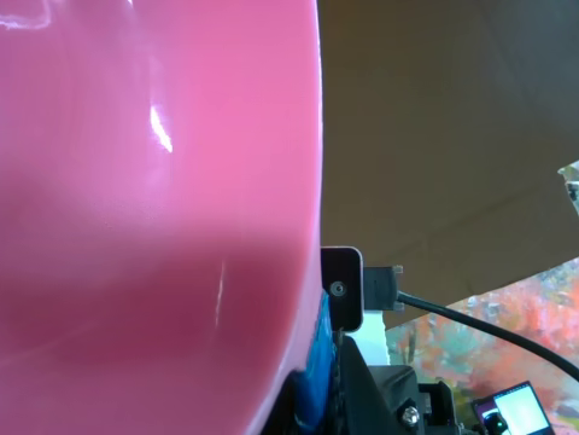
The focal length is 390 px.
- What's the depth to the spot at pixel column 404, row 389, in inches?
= 6.0
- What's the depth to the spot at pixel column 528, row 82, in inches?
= 23.8
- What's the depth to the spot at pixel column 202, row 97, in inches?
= 5.2
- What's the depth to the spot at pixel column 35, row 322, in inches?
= 5.1
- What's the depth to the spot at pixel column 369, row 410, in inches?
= 2.4
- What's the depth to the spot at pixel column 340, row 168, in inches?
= 29.4
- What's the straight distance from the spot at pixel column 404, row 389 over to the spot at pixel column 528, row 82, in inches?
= 25.1
